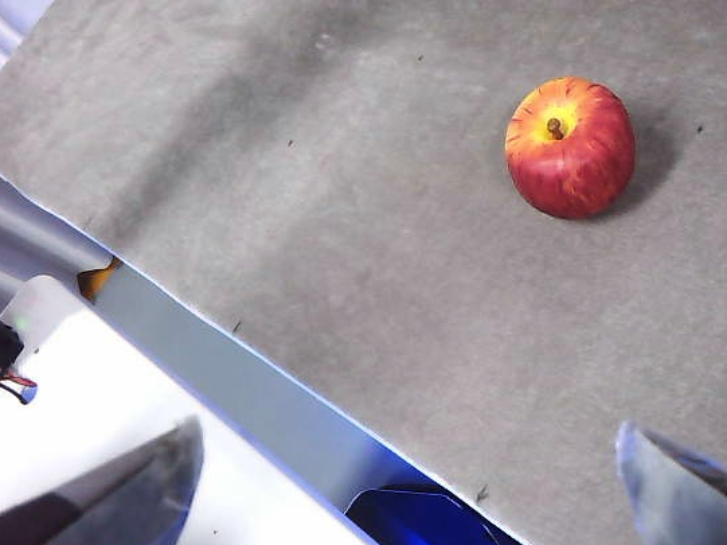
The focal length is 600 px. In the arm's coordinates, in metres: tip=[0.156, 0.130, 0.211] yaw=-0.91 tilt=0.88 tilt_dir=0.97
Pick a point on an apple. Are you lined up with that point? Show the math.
Apple: at (570, 137)
Going straight down, the gripper lands at: (551, 542)
Gap right in the image: about 0.036 m
Gap up in the image: about 0.193 m
Image right, in the arm's axes = (cos(yaw), sin(yaw)) = (cos(-0.91), sin(-0.91)) = (0.614, -0.790)
Image up, in the arm's axes = (-sin(yaw), cos(yaw)) = (0.790, 0.614)
Move = gap right * image right + gap up * image up = 0.036 * (0.614, -0.790) + 0.193 * (0.790, 0.614) = (0.175, 0.090) m
New position = tip + move = (0.156, 0.130) + (0.175, 0.090) = (0.331, 0.220) m
Distance to move = sqrt(0.175^2 + 0.090^2) = 0.197 m
Lined up (within 0.02 m)? 0.197 >= 0.02, so no
